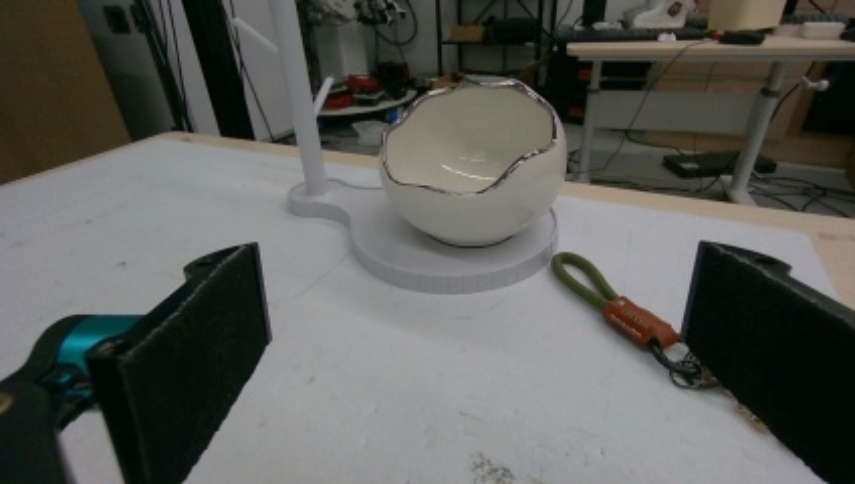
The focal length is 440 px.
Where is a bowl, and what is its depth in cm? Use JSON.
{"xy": [472, 146], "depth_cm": 36.1}
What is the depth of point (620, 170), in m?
2.071
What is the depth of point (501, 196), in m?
0.269
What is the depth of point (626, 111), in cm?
171.3
